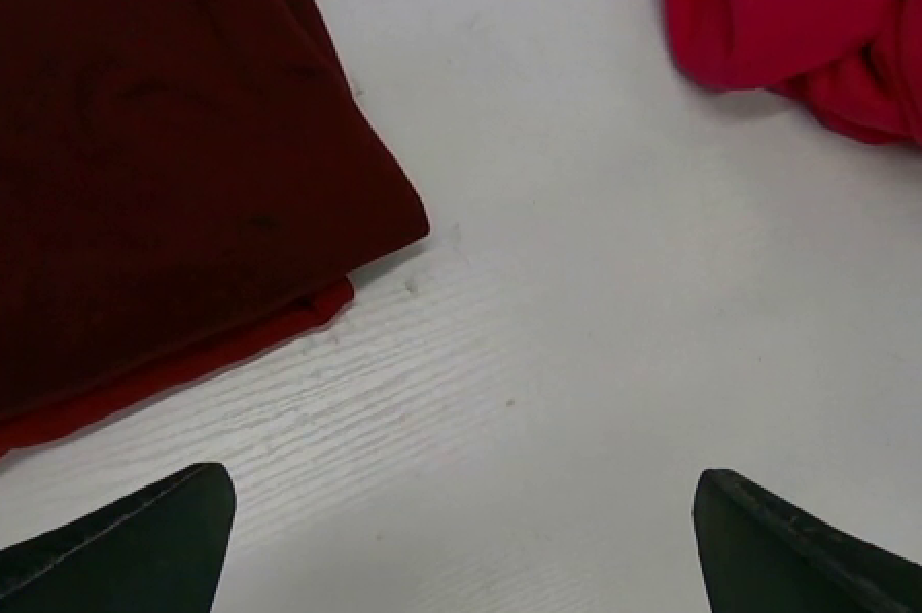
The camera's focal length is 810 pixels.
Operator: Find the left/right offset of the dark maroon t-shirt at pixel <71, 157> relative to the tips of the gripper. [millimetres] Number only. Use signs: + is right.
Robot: -137
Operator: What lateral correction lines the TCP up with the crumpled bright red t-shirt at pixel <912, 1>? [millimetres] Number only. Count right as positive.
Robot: 168
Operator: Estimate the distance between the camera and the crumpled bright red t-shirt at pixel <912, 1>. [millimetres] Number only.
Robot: 310
